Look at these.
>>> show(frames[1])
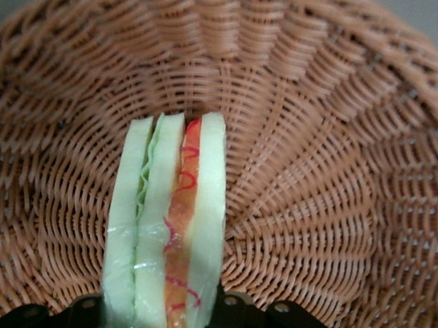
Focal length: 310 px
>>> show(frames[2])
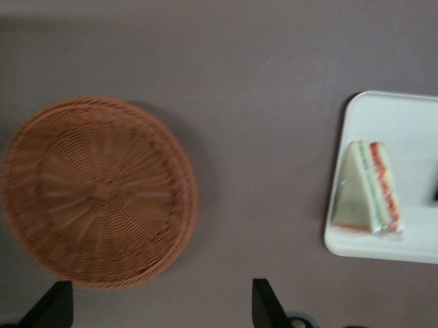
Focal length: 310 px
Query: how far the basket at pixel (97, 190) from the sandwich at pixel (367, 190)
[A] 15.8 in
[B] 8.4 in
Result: A
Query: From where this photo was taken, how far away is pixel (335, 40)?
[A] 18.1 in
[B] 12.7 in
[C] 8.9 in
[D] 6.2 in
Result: A
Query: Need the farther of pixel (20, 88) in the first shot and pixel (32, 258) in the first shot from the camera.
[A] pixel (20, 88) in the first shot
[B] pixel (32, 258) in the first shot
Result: B
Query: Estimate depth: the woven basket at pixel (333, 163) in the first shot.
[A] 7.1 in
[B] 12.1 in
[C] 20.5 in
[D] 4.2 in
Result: A
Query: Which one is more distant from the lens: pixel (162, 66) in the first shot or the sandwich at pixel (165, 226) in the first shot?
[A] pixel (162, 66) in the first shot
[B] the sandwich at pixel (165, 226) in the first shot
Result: A
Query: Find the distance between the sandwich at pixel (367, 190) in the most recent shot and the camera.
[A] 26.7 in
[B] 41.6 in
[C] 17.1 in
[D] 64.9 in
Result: C
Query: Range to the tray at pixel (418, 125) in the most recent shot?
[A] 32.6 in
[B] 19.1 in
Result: B
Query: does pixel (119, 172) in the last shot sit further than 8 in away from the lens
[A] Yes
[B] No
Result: A
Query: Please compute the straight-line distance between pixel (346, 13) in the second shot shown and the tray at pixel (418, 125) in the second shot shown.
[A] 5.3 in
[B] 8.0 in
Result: B
